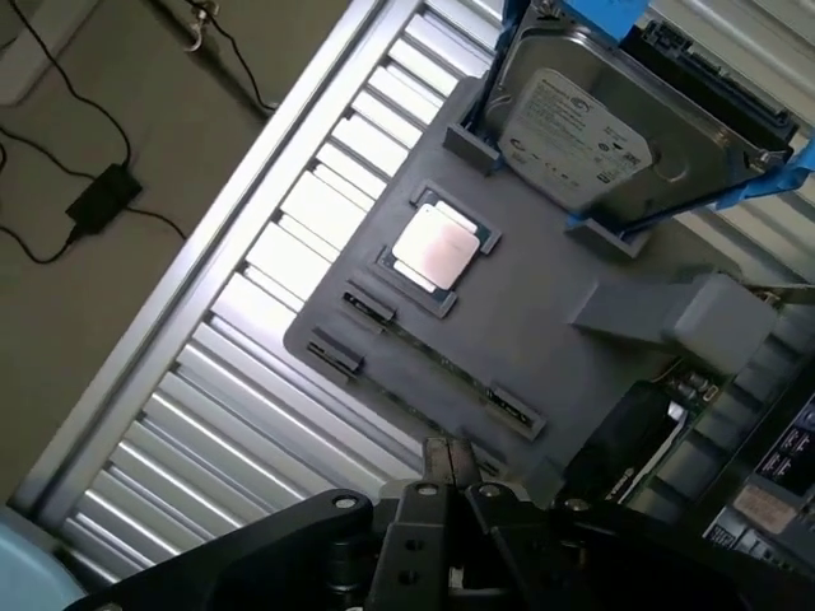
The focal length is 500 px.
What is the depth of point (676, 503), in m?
0.324
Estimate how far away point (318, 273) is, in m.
0.321
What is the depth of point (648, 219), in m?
0.251
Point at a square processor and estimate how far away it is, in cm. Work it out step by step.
Location: (437, 247)
Opposite edges: (406, 226), (465, 265)
Span in pixels = sqrt((465 - 406)**2 + (265 - 226)**2) = 71 px
Physical span ~ 4.2 cm
Distance = focal length * physical span / span in pixels = 500 * 4.2 / 71 = 29.6 cm
